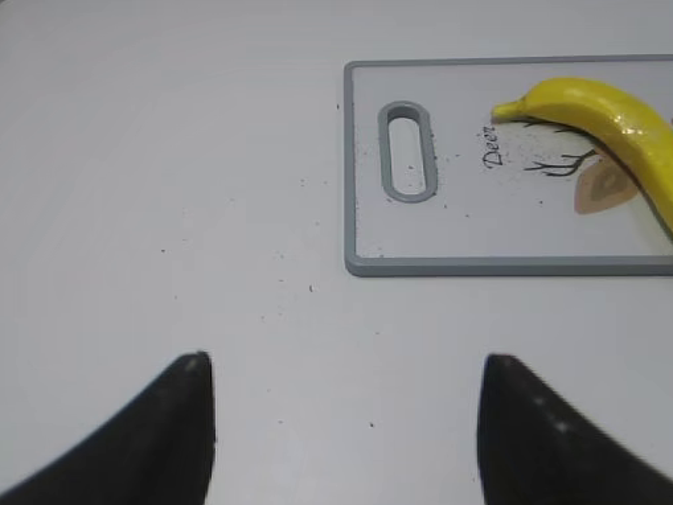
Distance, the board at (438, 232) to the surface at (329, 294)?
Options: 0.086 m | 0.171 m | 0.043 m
0.086 m
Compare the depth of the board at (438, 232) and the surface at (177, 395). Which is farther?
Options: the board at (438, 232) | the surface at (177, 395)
the board at (438, 232)
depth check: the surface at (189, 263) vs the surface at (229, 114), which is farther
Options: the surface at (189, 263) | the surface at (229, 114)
the surface at (229, 114)
